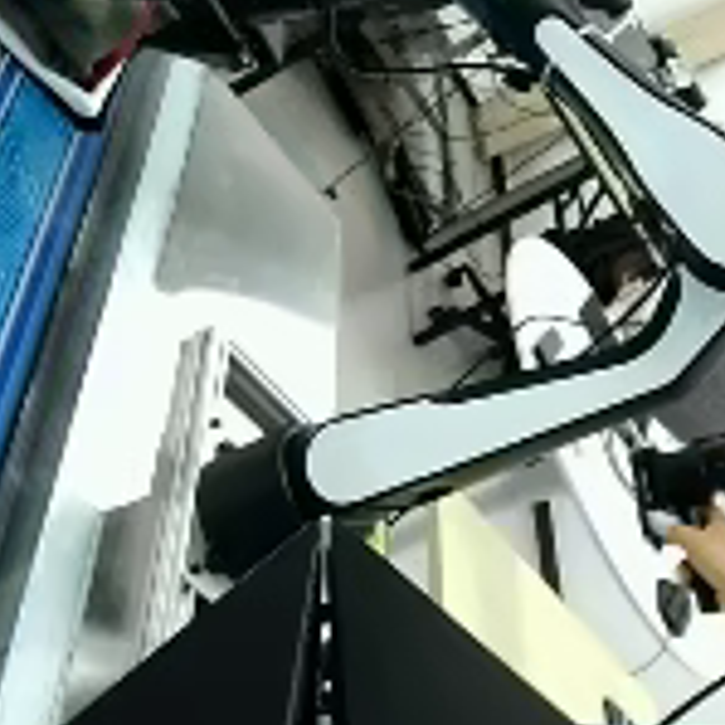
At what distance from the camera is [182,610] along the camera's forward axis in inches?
27.89

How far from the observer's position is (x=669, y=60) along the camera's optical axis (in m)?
3.165

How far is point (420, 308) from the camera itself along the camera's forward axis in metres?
3.533

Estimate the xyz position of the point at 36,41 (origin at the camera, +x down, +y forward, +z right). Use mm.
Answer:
(-231, 835, -234)

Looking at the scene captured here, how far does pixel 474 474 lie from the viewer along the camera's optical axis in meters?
0.711

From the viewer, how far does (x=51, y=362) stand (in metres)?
0.753

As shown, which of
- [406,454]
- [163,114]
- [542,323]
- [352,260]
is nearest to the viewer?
[406,454]

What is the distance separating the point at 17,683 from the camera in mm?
592

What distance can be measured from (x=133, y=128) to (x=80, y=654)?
48.3 cm

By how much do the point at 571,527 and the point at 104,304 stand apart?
1475mm

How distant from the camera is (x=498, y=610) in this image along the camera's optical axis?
3.700ft

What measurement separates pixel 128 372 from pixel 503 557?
52.5 centimetres

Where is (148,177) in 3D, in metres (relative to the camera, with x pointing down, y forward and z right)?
(-0.148, 0.935, -0.172)

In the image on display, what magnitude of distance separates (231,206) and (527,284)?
35.36 inches

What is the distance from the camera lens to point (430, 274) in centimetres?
374.2

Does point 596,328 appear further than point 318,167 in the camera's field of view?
No

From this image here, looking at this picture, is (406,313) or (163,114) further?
(406,313)

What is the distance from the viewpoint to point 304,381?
104.6cm

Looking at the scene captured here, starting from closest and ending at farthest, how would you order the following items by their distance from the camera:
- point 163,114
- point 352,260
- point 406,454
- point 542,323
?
point 406,454 → point 163,114 → point 542,323 → point 352,260

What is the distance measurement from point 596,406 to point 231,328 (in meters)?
0.381

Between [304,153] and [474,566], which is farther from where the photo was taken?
[304,153]

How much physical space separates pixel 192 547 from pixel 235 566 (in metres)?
0.033

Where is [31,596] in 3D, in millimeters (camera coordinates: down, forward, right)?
(127, 628, -180)
